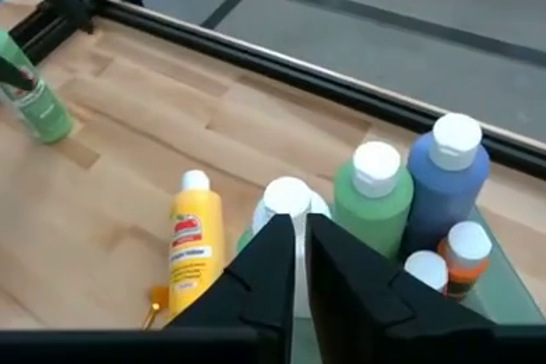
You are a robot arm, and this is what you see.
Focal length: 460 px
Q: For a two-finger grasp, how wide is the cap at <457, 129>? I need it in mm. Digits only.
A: 25
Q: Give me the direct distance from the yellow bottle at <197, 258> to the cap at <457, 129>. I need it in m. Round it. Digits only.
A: 0.22
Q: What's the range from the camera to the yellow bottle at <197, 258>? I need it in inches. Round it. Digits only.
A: 15
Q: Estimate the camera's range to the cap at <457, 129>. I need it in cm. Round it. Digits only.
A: 27
